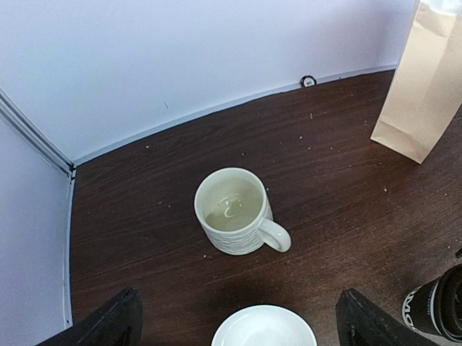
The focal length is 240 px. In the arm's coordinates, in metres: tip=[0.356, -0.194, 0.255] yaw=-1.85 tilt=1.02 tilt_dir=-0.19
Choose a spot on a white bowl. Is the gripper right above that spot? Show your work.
White bowl: at (260, 324)
Where the gripper would land: (262, 316)
Offset right in the image ~ -0.005 m
Offset up in the image ~ -0.010 m
Image right, in the arm's axes = (cos(yaw), sin(yaw)) = (cos(-1.85), sin(-1.85)) = (-0.276, -0.961)
Image up, in the arm's axes = (-sin(yaw), cos(yaw)) = (0.961, -0.276)
Move = offset right * image right + offset up * image up = -0.005 * (-0.276, -0.961) + (-0.010) * (0.961, -0.276) = (-0.008, 0.008) m
Target = tip + move = (0.356, -0.194) + (-0.008, 0.008) = (0.348, -0.186) m
Distance to move = sqrt((-0.008)**2 + 0.008**2) = 0.011 m
Lined up (within 0.02 m)? 0.011 < 0.02, so yes
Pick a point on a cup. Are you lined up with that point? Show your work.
Cup: at (232, 203)
Where the gripper would land: (262, 316)
Offset right in the image ~ -0.042 m
Offset up in the image ~ 0.162 m
Image right, in the arm's axes = (cos(yaw), sin(yaw)) = (cos(-1.85), sin(-1.85)) = (-0.276, -0.961)
Image up, in the arm's axes = (-sin(yaw), cos(yaw)) = (0.961, -0.276)
Move = offset right * image right + offset up * image up = -0.042 * (-0.276, -0.961) + 0.162 * (0.961, -0.276) = (0.167, -0.004) m
Target = tip + move = (0.356, -0.194) + (0.167, -0.004) = (0.523, -0.198) m
Distance to move = sqrt(0.167**2 + (-0.004)**2) = 0.167 m
Lined up (within 0.02 m)? 0.167 >= 0.02, so no
